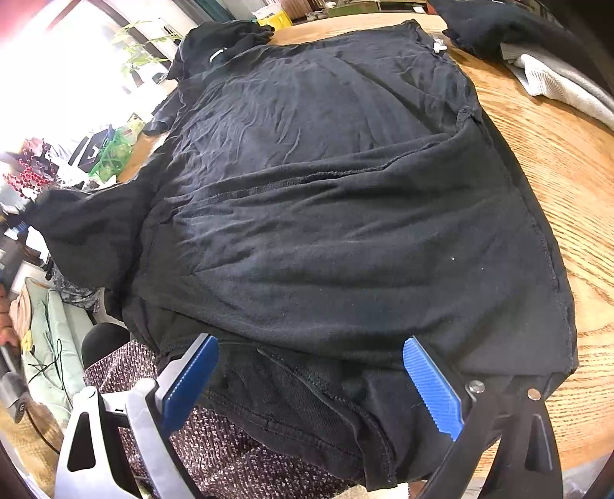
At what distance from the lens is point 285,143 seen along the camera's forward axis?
0.18m

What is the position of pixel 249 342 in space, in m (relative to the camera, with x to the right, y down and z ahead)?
(-0.038, 0.047, 0.141)

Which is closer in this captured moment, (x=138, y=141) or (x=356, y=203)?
(x=356, y=203)

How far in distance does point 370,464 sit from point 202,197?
0.795ft

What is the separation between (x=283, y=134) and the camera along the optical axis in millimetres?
187

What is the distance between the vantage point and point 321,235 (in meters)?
0.14

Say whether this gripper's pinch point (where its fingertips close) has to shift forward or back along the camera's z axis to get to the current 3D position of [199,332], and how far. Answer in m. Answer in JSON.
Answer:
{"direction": "forward", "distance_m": 0.029}

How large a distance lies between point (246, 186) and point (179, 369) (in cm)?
14.8

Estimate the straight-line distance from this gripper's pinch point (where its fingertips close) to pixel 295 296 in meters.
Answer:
0.02

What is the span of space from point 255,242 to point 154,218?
0.496 feet

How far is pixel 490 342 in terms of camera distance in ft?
0.30

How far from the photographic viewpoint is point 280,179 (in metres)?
0.17

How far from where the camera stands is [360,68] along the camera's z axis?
0.18 metres

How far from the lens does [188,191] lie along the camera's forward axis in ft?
0.70

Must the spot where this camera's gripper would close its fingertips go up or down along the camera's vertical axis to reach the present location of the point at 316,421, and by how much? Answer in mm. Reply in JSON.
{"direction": "down", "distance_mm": 49}

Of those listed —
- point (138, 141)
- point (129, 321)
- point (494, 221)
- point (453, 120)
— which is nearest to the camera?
point (494, 221)

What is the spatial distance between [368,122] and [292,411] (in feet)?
0.69

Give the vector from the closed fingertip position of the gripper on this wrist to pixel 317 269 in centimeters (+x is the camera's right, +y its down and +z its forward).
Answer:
(0.4, -3.6, 0.8)

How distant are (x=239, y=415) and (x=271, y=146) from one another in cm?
21.3

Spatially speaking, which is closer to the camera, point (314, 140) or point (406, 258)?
point (406, 258)

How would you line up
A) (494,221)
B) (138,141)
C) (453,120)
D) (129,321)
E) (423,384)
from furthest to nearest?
1. (138,141)
2. (129,321)
3. (453,120)
4. (494,221)
5. (423,384)

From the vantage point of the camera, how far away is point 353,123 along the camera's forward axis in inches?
6.44

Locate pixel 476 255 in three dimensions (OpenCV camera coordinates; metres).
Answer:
(0.092, -0.007, 0.106)

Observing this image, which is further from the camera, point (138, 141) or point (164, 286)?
point (138, 141)

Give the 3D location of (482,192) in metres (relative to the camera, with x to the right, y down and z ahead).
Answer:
(0.106, -0.047, 0.111)

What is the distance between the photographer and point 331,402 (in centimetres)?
11.3

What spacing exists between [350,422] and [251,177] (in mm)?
184
